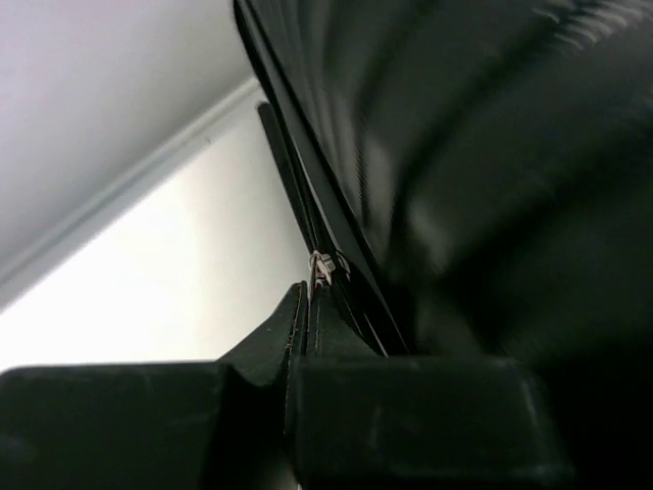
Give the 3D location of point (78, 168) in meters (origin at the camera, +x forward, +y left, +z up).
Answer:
(0.334, 0.214, 0.066)

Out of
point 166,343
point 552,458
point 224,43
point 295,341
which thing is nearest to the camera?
point 552,458

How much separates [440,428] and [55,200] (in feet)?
1.296

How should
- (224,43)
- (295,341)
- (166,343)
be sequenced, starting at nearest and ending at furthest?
(295,341) < (166,343) < (224,43)

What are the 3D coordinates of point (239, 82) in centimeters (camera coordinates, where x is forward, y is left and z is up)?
(38.9, 9.0, 16.1)

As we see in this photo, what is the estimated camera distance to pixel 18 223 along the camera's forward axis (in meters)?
0.330

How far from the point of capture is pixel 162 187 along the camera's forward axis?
335mm

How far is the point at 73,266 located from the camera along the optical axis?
12.28 inches

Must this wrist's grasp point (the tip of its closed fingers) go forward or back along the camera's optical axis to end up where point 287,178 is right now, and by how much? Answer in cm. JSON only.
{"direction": "forward", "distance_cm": 16.4}

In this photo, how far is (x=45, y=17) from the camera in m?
0.263

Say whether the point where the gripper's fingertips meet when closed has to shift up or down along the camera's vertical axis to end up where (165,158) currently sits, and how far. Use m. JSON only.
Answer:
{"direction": "up", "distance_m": 0.097}

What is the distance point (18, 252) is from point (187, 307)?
0.610 ft

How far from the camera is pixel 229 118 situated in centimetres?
36.3

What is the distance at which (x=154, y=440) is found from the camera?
0.099 feet

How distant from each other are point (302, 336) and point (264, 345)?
0.035 feet

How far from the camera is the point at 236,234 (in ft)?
0.989

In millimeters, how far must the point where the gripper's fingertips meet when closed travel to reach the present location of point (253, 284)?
139

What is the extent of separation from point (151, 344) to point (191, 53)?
0.244 meters

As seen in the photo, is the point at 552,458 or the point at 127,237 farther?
the point at 127,237

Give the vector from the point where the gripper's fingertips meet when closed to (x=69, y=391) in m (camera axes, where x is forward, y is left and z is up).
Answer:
(-0.117, 0.015, 0.007)

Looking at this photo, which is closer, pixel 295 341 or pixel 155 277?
pixel 295 341

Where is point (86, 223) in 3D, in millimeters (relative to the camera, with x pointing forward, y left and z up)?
(336, 209, 20)

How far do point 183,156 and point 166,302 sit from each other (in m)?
0.137

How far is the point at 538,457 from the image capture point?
0.029m

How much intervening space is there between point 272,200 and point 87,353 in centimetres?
17.2

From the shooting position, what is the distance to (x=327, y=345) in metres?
0.087
